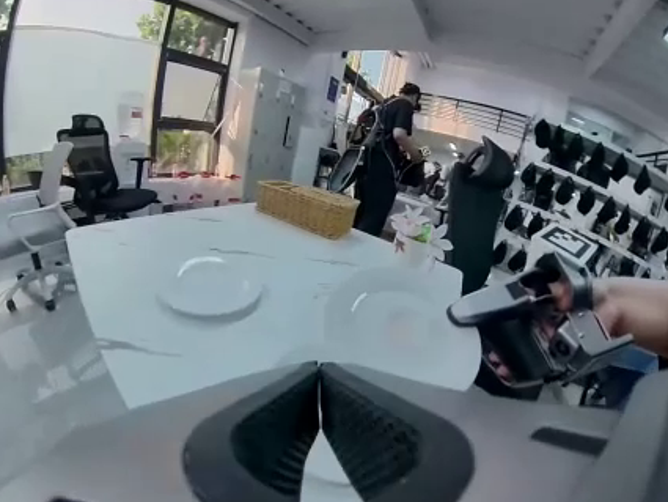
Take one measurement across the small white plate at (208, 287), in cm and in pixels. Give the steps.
Real span ≈ 14.7 cm
Edge pixels: (164, 287), (260, 287)
Span in pixels = 260 − 164 = 96 px
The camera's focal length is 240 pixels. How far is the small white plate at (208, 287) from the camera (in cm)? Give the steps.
Depth = focal length × real span / span in pixels = 240 × 14.7 / 96 = 36.8 cm
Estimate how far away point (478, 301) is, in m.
0.193
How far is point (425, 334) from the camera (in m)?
0.201
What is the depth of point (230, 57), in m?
2.714
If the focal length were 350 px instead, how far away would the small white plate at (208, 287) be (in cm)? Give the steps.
Depth = focal length × real span / span in pixels = 350 × 14.7 / 96 = 53.6 cm
